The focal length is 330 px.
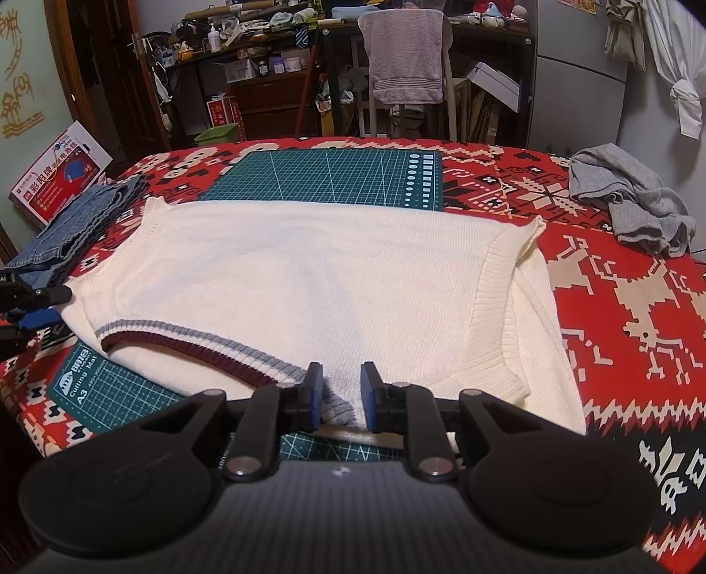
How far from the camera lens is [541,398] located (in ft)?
0.489

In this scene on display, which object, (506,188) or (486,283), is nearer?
(486,283)

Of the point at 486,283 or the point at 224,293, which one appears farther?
the point at 224,293

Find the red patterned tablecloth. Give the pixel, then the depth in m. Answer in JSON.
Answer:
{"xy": [617, 309], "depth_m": 0.195}

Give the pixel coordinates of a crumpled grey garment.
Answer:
(631,208)

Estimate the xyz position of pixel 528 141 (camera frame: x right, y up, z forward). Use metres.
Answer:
(0.894, 0.709, 1.250)

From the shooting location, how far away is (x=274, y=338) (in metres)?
0.188

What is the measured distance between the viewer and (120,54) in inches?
61.72

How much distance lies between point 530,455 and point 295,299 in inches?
7.36

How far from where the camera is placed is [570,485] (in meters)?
0.041

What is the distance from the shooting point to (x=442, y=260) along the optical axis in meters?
0.234

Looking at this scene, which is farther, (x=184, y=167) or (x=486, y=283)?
(x=184, y=167)

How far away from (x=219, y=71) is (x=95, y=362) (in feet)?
7.810

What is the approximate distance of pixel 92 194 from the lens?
0.422 m

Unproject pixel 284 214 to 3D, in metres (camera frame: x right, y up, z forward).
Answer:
(-0.053, 0.072, 0.303)

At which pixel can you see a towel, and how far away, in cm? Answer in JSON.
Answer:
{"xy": [404, 56], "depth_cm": 91.0}

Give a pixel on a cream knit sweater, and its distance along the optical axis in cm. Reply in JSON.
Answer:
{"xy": [309, 281], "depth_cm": 23.3}

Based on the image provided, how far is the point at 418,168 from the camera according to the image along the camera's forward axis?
383mm

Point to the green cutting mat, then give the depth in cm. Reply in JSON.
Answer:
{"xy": [326, 177], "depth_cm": 39.0}

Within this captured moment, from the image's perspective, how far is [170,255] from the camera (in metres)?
0.281

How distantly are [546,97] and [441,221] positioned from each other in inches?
56.11

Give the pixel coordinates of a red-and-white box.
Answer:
(57,177)

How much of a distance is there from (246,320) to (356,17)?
1525 mm
